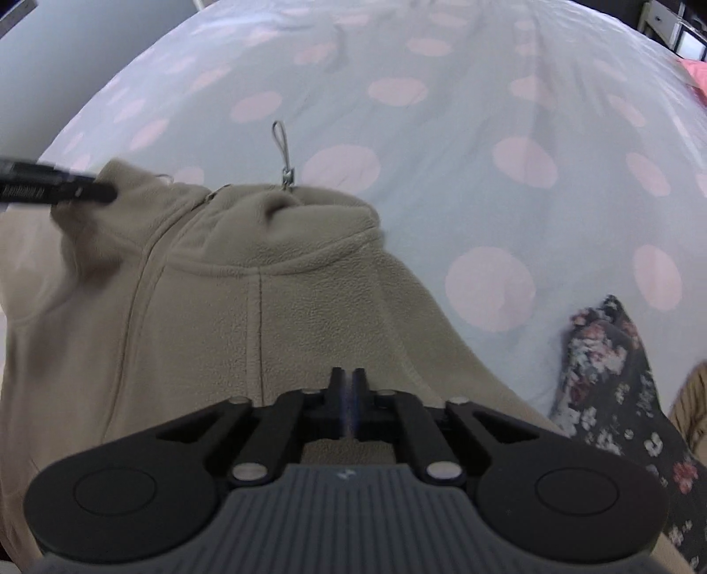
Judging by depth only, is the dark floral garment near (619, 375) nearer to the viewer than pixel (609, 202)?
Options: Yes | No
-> Yes
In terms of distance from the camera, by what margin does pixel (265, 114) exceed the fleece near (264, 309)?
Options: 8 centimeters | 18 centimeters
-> 18 centimeters
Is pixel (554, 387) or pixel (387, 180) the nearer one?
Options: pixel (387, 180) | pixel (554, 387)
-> pixel (554, 387)
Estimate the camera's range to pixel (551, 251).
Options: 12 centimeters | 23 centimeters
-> 23 centimeters
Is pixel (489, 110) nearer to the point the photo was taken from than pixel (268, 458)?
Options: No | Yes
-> No
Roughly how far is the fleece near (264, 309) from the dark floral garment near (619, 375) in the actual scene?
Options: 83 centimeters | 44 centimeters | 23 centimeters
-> 23 centimeters
